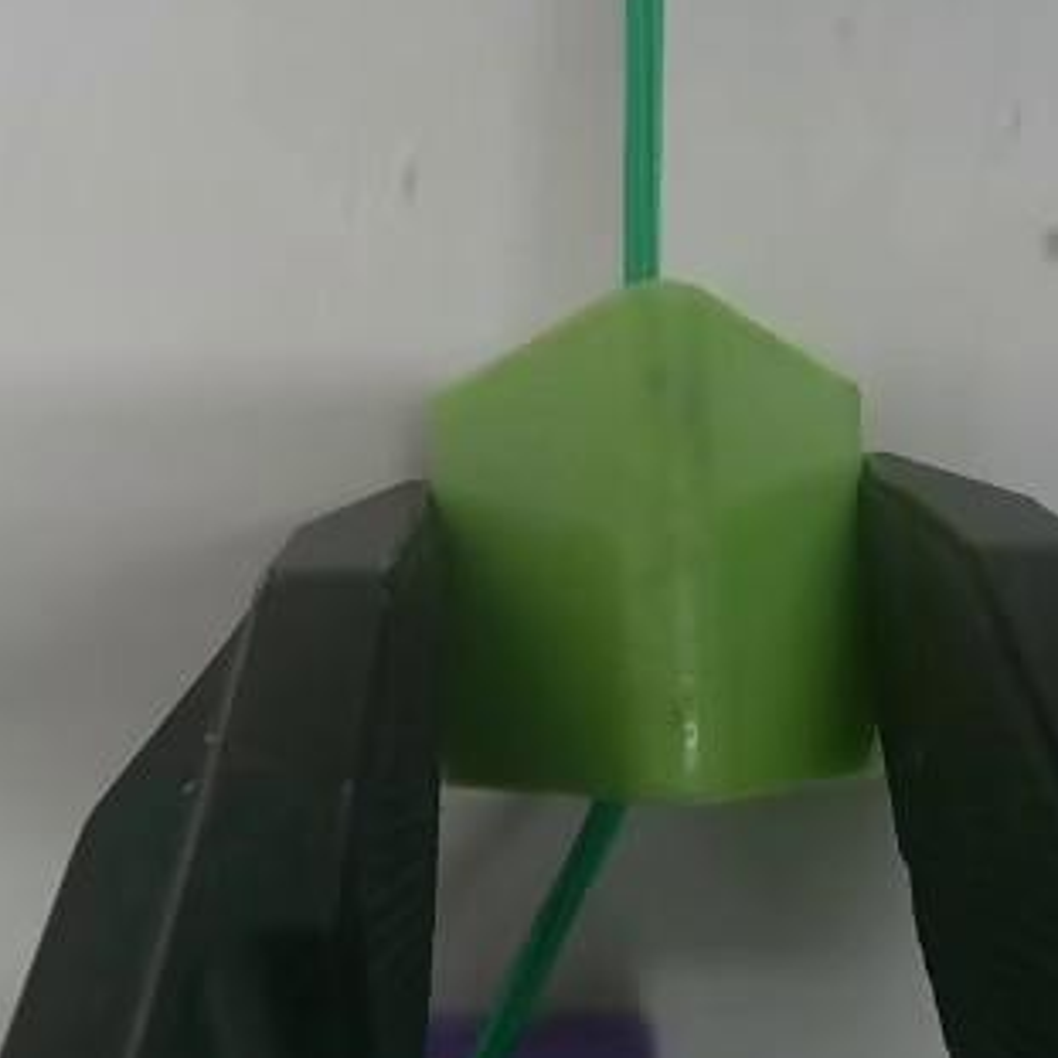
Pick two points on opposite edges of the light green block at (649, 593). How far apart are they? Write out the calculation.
Actual size ≈ 3.3 cm
Opposite edges: (638, 283), (657, 800)
Apparent size = √((657 − 638)² + (800 − 283)²) = 517 px
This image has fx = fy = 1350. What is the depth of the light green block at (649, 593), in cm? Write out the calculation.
Distance from the camera = focal length × actual size ÷ apparent size = 1350 × 3.3 ÷ 517 = 8.6 cm
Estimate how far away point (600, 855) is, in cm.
9.7
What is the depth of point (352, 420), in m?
0.104
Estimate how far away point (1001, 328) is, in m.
0.106
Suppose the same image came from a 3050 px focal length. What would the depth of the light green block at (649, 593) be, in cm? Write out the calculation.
Distance from the camera = focal length × actual size ÷ apparent size = 3050 × 3.3 ÷ 517 = 19.5 cm
